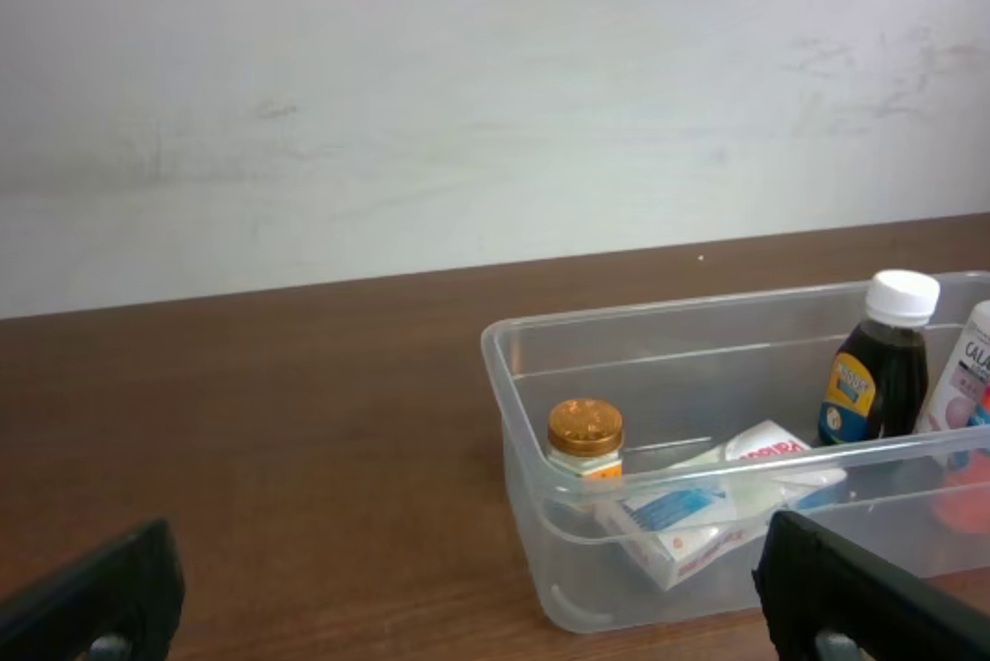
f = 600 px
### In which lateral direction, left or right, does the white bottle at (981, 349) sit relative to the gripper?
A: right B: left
A

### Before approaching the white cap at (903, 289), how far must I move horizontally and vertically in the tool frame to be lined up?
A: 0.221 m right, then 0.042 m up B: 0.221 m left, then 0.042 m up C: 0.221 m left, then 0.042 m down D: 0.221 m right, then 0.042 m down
D

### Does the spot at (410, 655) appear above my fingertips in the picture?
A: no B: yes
A

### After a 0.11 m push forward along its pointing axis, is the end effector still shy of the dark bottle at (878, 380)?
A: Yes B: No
A

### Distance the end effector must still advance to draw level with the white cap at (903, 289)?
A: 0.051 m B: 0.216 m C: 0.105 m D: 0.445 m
B

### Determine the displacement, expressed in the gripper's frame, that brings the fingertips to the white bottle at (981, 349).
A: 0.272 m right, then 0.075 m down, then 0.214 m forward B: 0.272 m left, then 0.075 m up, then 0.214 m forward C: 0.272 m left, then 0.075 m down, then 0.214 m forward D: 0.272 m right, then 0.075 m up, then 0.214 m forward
A

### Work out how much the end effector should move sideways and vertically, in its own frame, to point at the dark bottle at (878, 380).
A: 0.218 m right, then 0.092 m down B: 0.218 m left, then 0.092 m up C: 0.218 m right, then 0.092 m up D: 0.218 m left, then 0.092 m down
A

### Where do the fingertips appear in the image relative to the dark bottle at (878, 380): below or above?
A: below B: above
A

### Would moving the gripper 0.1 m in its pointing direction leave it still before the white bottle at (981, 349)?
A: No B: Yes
B

